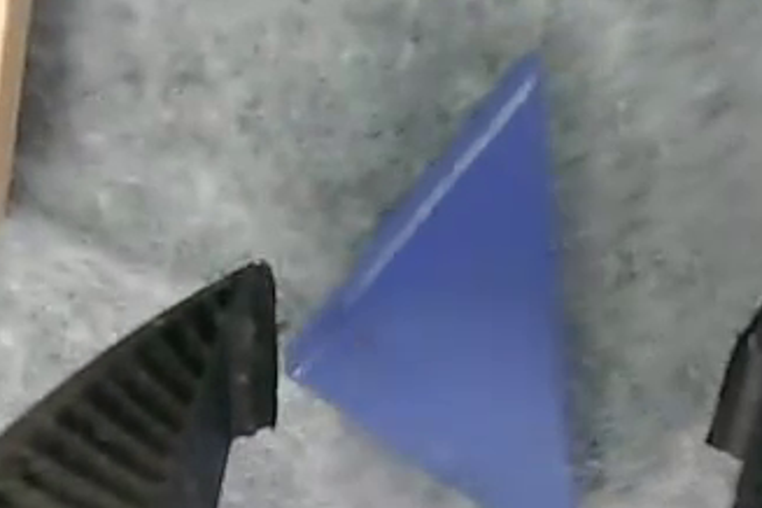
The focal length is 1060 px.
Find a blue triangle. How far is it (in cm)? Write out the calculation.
Location: (436, 348)
Endpoints: (306, 326), (562, 309)
Size in the image = sqrt((562 - 306)^2 + (326 - 309)^2) = 257 px
True size: about 3.2 cm
Distance = focal length * true size / size in the image = 1060 * 3.2 / 257 = 13.2 cm
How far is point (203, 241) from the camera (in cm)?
13.3
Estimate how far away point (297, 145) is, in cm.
12.8
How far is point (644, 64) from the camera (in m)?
0.124
